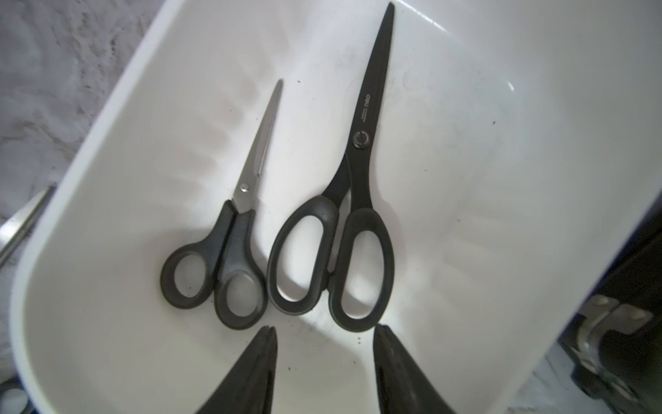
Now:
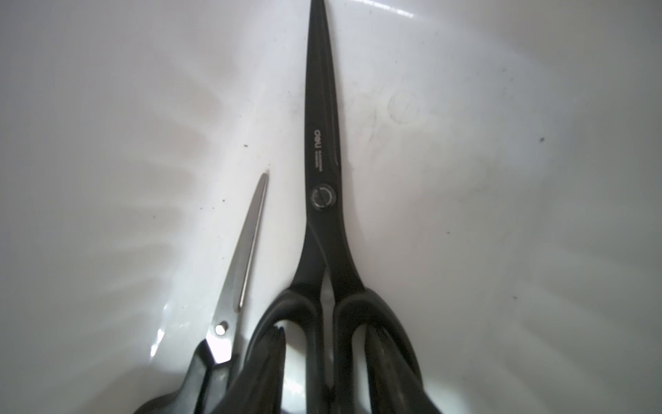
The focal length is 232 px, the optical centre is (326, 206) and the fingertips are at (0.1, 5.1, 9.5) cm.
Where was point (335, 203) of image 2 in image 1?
[369, 145]
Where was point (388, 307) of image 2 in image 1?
[383, 224]
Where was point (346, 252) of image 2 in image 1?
[367, 180]
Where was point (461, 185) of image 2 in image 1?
[440, 140]
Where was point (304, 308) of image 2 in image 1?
[328, 210]
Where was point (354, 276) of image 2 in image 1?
[368, 198]
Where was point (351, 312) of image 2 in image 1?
[360, 220]
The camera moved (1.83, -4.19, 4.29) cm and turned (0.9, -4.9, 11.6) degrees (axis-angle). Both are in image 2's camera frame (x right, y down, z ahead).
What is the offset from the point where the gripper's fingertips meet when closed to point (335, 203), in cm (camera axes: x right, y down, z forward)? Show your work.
Match in image 1: (369, 145)
Lens distortion: small, but non-square pixels can throw off triangulation
Estimated depth ≈ 9.2 cm
Right of the camera = (x - centre x) * depth / focal length = (335 - 326) * 9.2 / 232 = 0.4 cm
Down from the camera = (y - centre y) * depth / focal length = (203 - 206) * 9.2 / 232 = -0.1 cm
Offset = (right, down, depth) - fingertips = (0.4, -0.1, 9.2) - (0.1, 5.1, 9.5) = (0.3, -5.2, -0.3) cm
Is that point where the fingertips would close? no
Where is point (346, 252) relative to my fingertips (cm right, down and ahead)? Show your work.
Match in image 1: (367, 180)
Lens distortion: small, but non-square pixels can throw off triangulation
Estimated depth ≈ 9.2 cm
Right of the camera = (x - centre x) * depth / focal length = (346 - 326) * 9.2 / 232 = 0.8 cm
Down from the camera = (y - centre y) * depth / focal length = (252 - 206) * 9.2 / 232 = 1.8 cm
Offset = (right, down, depth) - fingertips = (0.8, 1.8, 9.2) - (0.1, 5.1, 9.5) = (0.7, -3.3, -0.3) cm
Is that point where the fingertips would close? no
